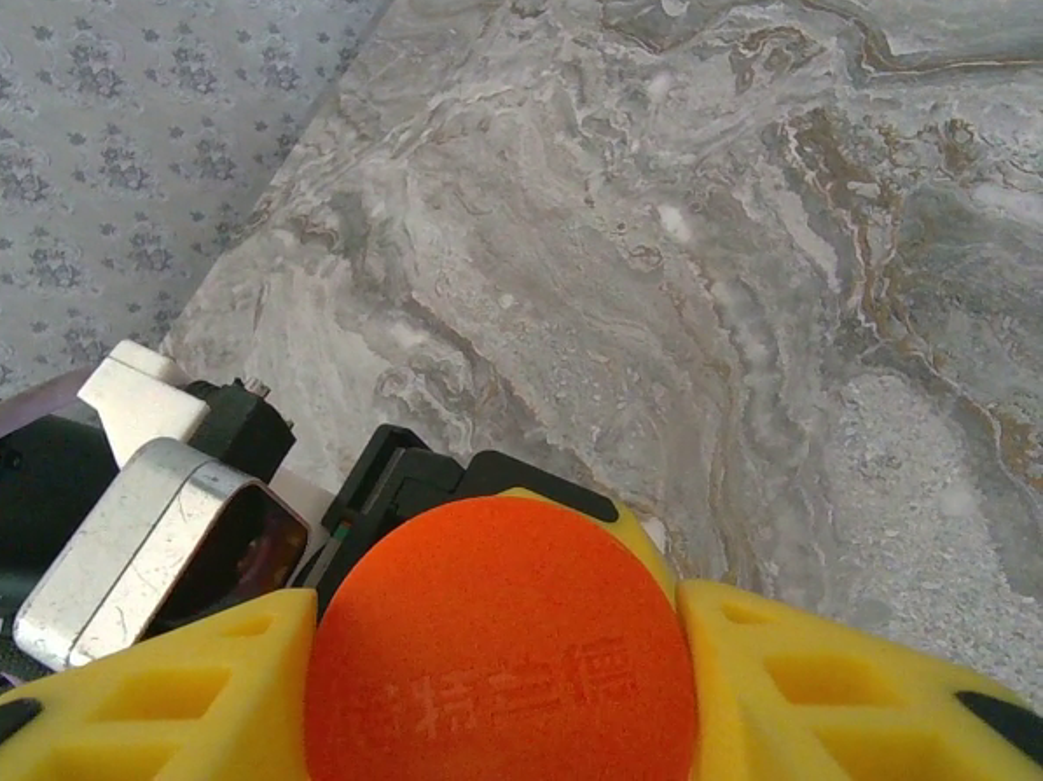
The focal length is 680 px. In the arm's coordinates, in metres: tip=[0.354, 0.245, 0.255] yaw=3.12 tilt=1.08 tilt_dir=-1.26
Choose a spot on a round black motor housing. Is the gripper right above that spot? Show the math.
Round black motor housing: pixel (4, 511)
Going straight down, the gripper lands at: (494, 620)
Offset right in the image ≈ -0.143 m
Offset up in the image ≈ 0.042 m
Image right, in the arm's axes = (cos(yaw), sin(yaw)) = (cos(3.12), sin(3.12)) = (-1.000, 0.022)
Image up, in the arm's axes = (-sin(yaw), cos(yaw)) = (-0.022, -1.000)
Move = offset right · image right + offset up · image up = -0.143 · (-1.000, 0.022) + 0.042 · (-0.022, -1.000) = (0.142, -0.045) m
Target = tip + move = (0.354, 0.245) + (0.142, -0.045) = (0.496, 0.200) m
Length of the move = √(0.142² + (-0.045)²) = 0.149 m
Lined up (within 0.02 m)? 0.149 ≥ 0.02, so no
